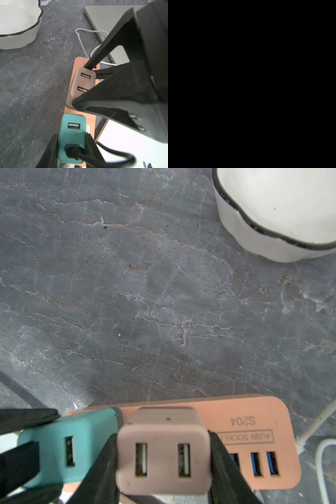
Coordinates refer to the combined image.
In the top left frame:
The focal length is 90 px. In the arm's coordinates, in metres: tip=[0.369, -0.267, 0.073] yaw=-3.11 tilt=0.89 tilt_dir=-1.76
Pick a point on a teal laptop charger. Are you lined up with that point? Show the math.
Teal laptop charger: pixel (73, 135)
Spot straight below the gripper: (71, 138)
Error right in the image ≈ -0.001 m
Error up in the image ≈ 0.003 m
Image right, in the arm's axes = (cos(yaw), sin(yaw)) = (cos(-3.11), sin(-3.11)) = (-1.000, -0.032)
Image up, in the arm's axes = (-sin(yaw), cos(yaw)) = (0.032, -1.000)
Move = error right × image right + error up × image up = -0.001 × (-1.000, -0.032) + 0.003 × (0.032, -1.000) = (0.001, -0.003) m
Target = tip + move = (0.369, -0.267) + (0.001, -0.003) = (0.370, -0.270) m
Length of the move = √(0.001² + (-0.003)²) = 0.003 m
Lined up (within 0.02 m)? 0.003 < 0.02, so yes
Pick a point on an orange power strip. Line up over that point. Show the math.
Orange power strip: pixel (89, 118)
Spot straight below the gripper: (71, 138)
Error right in the image ≈ 0.037 m
Error up in the image ≈ 0.020 m
Image right, in the arm's axes = (cos(yaw), sin(yaw)) = (cos(-3.11), sin(-3.11)) = (-1.000, -0.032)
Image up, in the arm's axes = (-sin(yaw), cos(yaw)) = (0.032, -1.000)
Move = error right × image right + error up × image up = 0.037 × (-1.000, -0.032) + 0.020 × (0.032, -1.000) = (-0.036, -0.021) m
Target = tip + move = (0.369, -0.267) + (-0.036, -0.021) = (0.333, -0.288) m
Length of the move = √((-0.036)² + (-0.021)²) = 0.042 m
Lined up already (within 0.02 m)? 0.042 ≥ 0.02, so no
